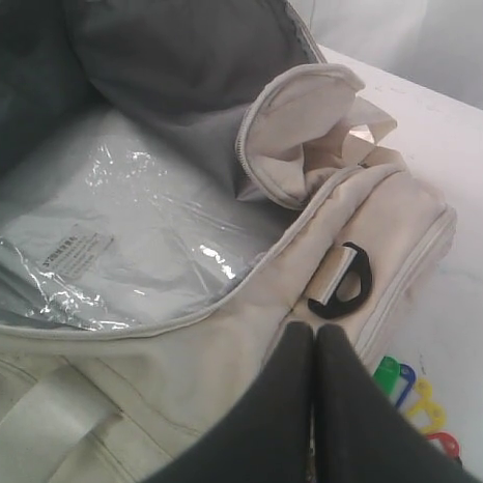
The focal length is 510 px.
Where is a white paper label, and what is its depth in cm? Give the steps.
Location: (78, 251)
Edge pixels: (58, 274), (94, 232)
Span in the image = sqrt((94 - 58)**2 + (274 - 232)**2) = 55 px
Actual span ~ 4.0 cm
Distance = focal length * actual span / span in the image = 510 * 4.0 / 55 = 37.1 cm
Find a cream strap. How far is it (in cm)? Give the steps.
Location: (59, 412)
Edge pixels: (9, 412), (61, 462)
Span in the image = sqrt((61 - 9)**2 + (462 - 412)**2) = 72 px
Actual span ~ 3.6 cm
Distance = focal length * actual span / span in the image = 510 * 3.6 / 72 = 25.5 cm
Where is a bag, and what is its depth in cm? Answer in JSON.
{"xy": [197, 194], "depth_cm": 42.1}
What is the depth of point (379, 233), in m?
0.320
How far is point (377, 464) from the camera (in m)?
0.066
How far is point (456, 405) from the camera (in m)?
0.419
